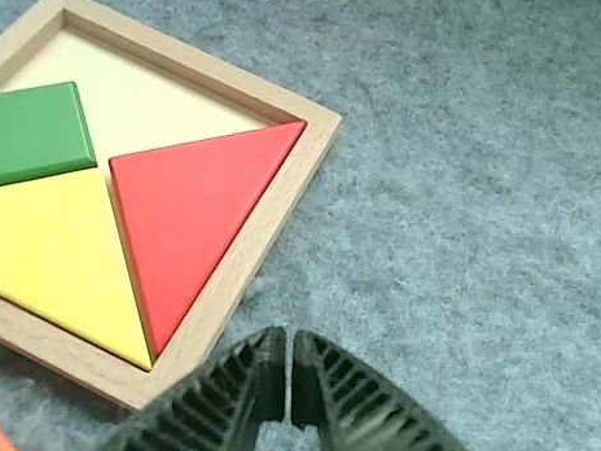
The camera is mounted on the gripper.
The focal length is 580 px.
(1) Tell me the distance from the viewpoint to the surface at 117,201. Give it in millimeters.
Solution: 184 millimeters
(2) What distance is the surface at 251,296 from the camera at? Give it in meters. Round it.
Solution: 0.18 meters
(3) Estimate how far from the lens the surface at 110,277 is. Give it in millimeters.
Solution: 171 millimeters
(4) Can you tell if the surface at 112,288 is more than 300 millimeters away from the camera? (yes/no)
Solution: no
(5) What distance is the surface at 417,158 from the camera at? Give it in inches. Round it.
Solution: 9 inches
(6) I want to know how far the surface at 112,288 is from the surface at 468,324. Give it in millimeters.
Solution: 111 millimeters
